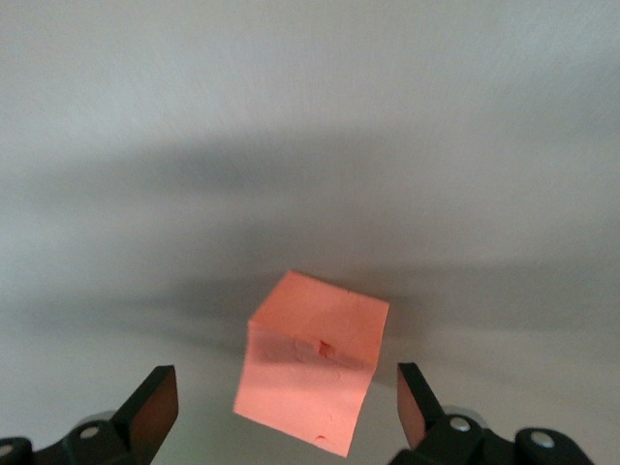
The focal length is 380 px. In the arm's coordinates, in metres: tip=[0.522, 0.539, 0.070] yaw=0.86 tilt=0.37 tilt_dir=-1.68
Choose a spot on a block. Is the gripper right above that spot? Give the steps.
Block: at (315, 333)
Where the gripper would land: (298, 350)
Gap right in the picture ≈ 0.005 m
Gap up in the picture ≈ 0.006 m
Picture right, in the arm's axes = (cos(yaw), sin(yaw)) = (cos(0.86), sin(0.86)) = (0.652, 0.758)
Picture up, in the arm's axes = (-sin(yaw), cos(yaw)) = (-0.758, 0.652)
Move = gap right * picture right + gap up * picture up = 0.005 * (0.652, 0.758) + 0.006 * (-0.758, 0.652) = (-0.001, 0.008) m
Target = tip + move = (0.522, 0.539) + (-0.001, 0.008) = (0.521, 0.547) m
Distance to move = sqrt((-0.001)^2 + 0.008^2) = 0.008 m
Lined up (within 0.02 m)? 0.008 < 0.02, so yes
